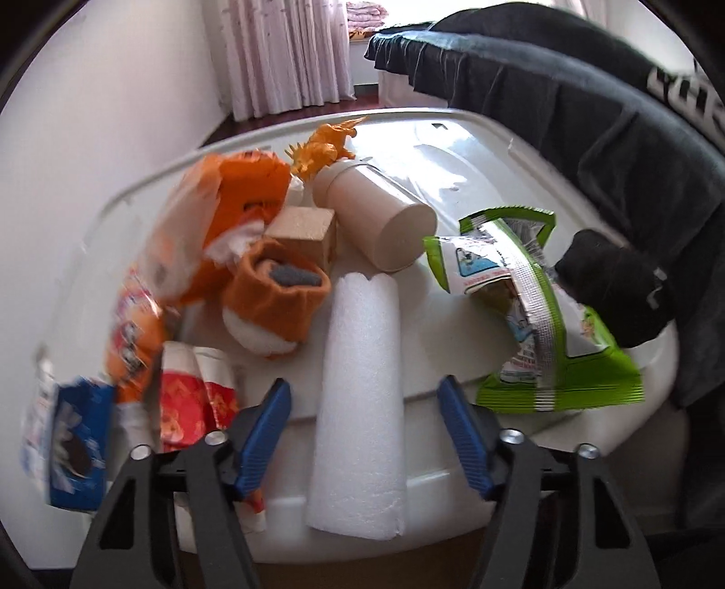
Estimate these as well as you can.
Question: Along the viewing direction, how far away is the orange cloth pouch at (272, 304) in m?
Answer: 0.105m.

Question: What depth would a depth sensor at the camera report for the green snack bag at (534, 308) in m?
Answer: 0.085m.

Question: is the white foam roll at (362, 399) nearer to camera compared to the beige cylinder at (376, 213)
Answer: Yep.

